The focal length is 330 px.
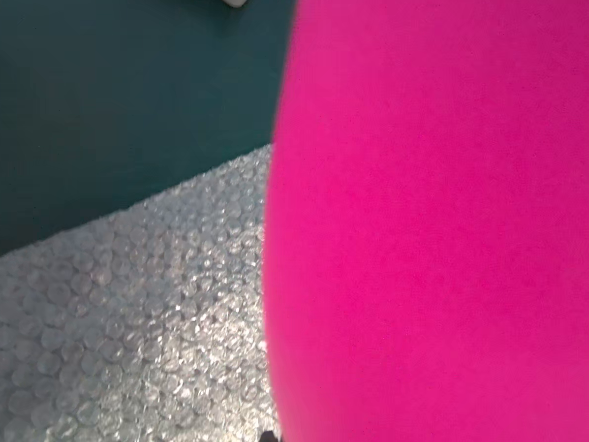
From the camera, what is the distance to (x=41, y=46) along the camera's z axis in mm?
177

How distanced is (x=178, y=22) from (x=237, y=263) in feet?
0.489

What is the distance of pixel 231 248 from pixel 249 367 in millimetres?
62

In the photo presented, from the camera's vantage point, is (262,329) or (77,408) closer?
(77,408)

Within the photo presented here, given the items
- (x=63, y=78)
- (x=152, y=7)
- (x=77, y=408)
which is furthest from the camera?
(x=152, y=7)

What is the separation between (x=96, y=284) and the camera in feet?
0.528

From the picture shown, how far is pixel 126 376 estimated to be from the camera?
0.514 feet

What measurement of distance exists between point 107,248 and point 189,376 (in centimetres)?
7.5

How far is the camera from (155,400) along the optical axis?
6.25 inches

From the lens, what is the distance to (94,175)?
173 mm

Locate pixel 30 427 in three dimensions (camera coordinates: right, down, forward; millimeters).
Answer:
(-118, 86, 139)

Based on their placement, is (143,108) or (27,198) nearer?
(27,198)

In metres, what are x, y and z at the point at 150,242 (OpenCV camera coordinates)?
(-0.078, 0.011, 0.174)

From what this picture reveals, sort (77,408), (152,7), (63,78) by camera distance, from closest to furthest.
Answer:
(77,408), (63,78), (152,7)

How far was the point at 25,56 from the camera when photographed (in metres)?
0.172

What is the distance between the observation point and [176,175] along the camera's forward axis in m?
0.190

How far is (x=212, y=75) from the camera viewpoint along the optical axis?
0.213m

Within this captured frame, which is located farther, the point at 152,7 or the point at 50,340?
the point at 152,7

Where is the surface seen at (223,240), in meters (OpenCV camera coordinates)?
(-0.041, 0.011, 0.190)

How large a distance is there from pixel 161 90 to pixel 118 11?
0.052 meters

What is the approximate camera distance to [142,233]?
0.571ft

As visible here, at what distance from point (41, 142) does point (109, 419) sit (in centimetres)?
13.5

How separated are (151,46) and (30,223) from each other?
11.8cm
